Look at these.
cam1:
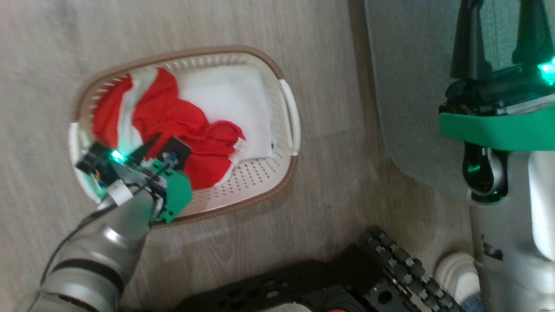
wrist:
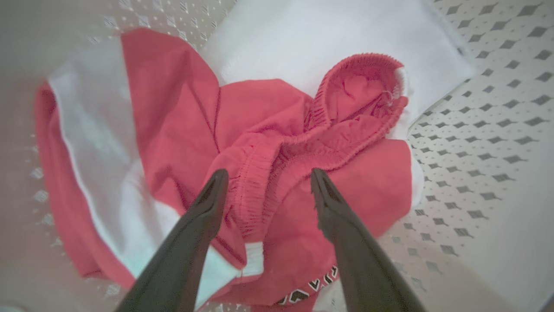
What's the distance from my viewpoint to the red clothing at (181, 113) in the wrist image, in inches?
about 5.4 inches
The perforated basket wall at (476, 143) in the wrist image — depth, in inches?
about 5.1 inches
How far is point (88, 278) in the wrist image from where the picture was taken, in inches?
about 4.2 inches
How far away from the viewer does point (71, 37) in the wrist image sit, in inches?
about 3.7 inches
